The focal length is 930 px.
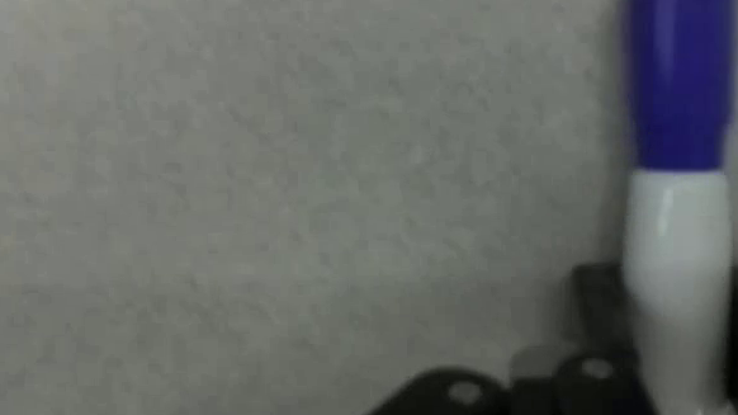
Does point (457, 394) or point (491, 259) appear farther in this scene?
point (491, 259)

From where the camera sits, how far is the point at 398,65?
167mm

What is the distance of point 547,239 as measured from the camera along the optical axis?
16.9cm

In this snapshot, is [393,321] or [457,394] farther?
[393,321]

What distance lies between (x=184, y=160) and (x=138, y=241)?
1.8 centimetres

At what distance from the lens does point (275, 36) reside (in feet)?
0.56

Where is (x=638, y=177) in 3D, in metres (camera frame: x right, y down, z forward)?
(0.046, -0.005, 0.153)

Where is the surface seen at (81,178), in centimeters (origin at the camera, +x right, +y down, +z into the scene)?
(-5.2, -0.5, 18.2)

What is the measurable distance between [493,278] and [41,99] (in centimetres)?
8.9

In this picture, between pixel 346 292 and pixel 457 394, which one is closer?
pixel 457 394

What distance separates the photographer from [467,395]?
0.12 m

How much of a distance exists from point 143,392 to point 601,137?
3.99 inches

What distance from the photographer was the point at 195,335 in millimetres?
185

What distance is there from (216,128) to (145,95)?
0.01 m

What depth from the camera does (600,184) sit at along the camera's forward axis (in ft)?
0.54

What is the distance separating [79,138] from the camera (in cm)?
18.0

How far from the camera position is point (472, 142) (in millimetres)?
168

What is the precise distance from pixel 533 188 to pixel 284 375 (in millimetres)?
60

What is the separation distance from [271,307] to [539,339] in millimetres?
51

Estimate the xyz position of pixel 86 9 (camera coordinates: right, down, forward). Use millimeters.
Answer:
(-50, -35, 175)

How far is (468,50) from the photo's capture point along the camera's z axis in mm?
165
